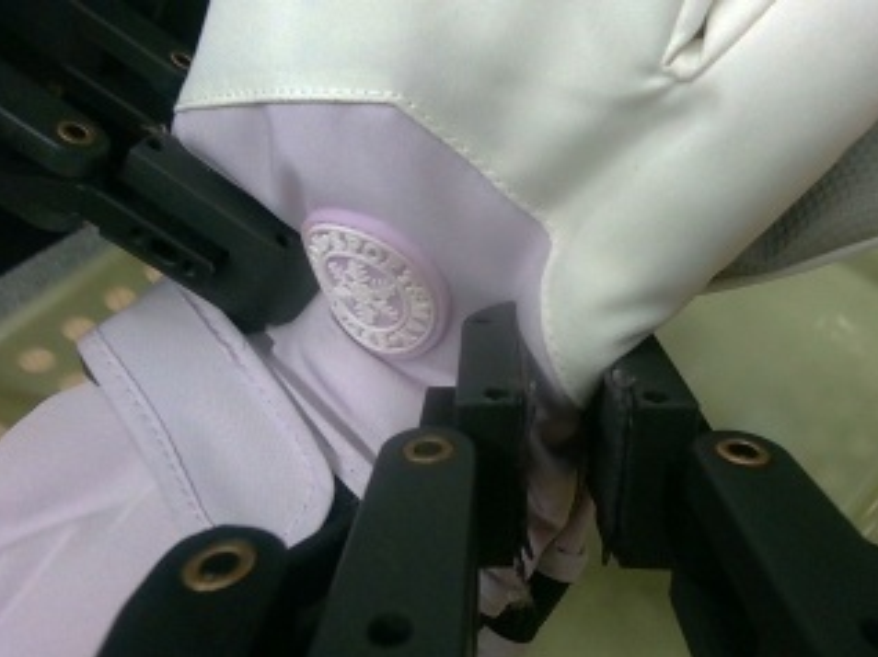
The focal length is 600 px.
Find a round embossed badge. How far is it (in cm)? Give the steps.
Position in the image: (374, 291)
Edges: (309, 218), (432, 341)
Apparent size = √((432 - 309)² + (341 - 218)²) = 174 px
Physical size ≈ 2.7 cm
Distance = focal length · physical size / apparent size = 600 · 2.7 / 174 = 9.3 cm
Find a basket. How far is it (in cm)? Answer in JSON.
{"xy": [873, 401], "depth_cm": 20.0}
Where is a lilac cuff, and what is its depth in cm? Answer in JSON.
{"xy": [114, 467], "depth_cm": 10.4}
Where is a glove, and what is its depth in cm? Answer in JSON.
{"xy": [570, 125], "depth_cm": 7.7}
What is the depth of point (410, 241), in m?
0.091
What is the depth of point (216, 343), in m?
0.113
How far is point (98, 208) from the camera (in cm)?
10.4
